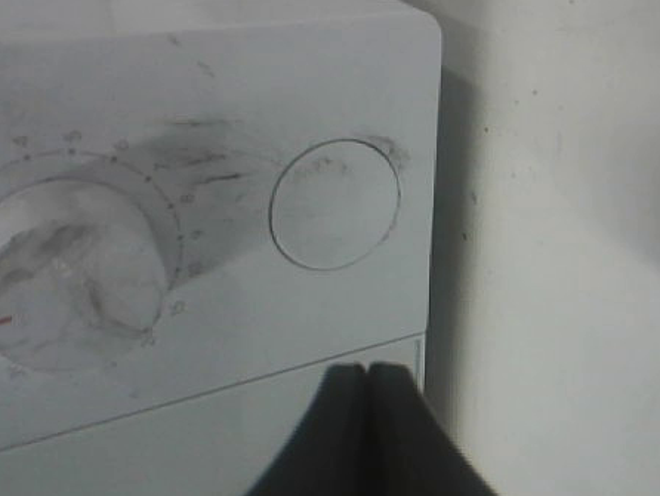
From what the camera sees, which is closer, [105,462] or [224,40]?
[224,40]

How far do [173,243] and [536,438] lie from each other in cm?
11.2

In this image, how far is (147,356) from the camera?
183 millimetres

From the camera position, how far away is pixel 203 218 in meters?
0.173

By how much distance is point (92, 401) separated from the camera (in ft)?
0.601

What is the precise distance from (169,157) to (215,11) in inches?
1.40

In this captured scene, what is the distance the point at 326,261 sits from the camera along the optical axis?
0.192 metres

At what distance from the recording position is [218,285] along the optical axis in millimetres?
182

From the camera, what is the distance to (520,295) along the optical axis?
198 millimetres

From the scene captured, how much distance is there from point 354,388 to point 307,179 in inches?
3.24

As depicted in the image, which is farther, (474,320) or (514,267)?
(474,320)

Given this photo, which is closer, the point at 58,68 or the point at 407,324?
the point at 58,68

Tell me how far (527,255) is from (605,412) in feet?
0.141

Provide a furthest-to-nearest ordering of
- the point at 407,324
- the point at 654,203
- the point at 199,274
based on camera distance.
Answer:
the point at 407,324 > the point at 199,274 > the point at 654,203

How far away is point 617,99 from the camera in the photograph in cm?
15.1

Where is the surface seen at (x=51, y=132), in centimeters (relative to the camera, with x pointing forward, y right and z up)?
(15.2, -5.6, 2.3)

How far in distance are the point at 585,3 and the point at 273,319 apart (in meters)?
0.106

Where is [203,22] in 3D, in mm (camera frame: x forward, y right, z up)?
(159, -27, 48)

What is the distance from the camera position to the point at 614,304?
0.163m

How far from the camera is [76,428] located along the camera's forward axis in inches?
7.28

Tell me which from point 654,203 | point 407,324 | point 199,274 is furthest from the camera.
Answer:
point 407,324

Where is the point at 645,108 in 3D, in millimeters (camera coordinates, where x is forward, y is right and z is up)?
(144, 63, 28)

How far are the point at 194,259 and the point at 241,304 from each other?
19mm
